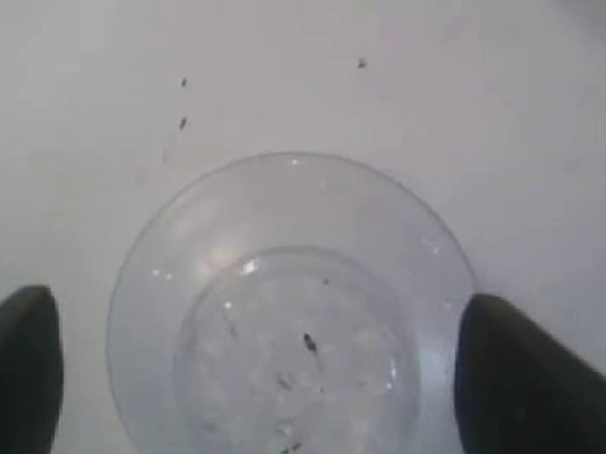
Q: Compute the depth of the spot at <156, 325> in camera coordinates. I need it in mm. Leave out the unit.
A: 191
Q: Compute the depth of the spot at <149, 50> in camera coordinates. I need it in mm. Leave out the unit.
A: 194
Q: Compute the depth of the spot at <240, 53> in camera coordinates. I need it in mm. Leave out the unit.
A: 194
Q: Compute the depth of the spot at <208, 249> in camera coordinates. I need it in mm. Leave out the unit.
A: 192
